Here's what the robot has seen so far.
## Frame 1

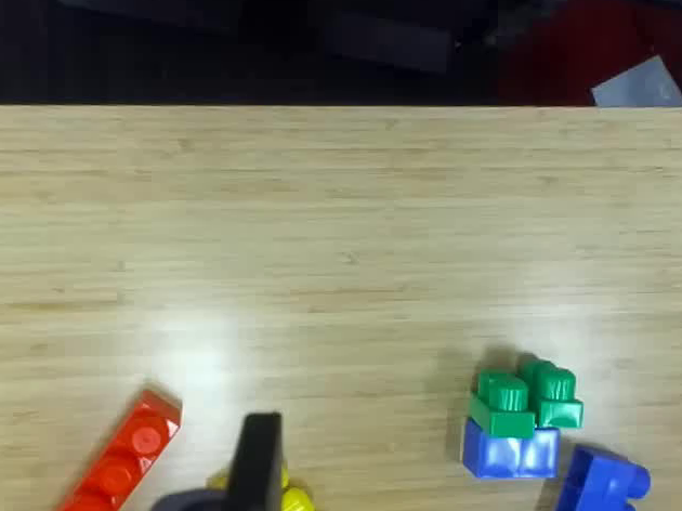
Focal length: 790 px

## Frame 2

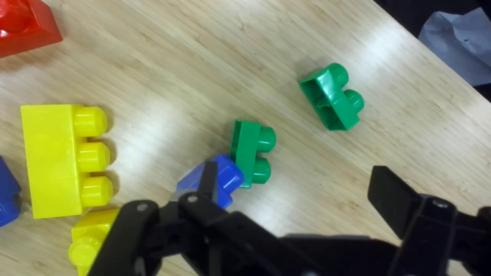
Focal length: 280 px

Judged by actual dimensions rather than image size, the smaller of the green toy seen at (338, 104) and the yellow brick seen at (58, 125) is the green toy.
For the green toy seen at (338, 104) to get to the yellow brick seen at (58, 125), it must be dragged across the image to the left.
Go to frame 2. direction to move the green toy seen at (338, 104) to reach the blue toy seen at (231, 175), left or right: left
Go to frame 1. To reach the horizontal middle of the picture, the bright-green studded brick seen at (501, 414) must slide left.
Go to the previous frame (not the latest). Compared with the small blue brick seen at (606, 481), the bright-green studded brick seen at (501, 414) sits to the left in the photo.
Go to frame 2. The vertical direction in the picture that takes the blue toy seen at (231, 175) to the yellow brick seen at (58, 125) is up.
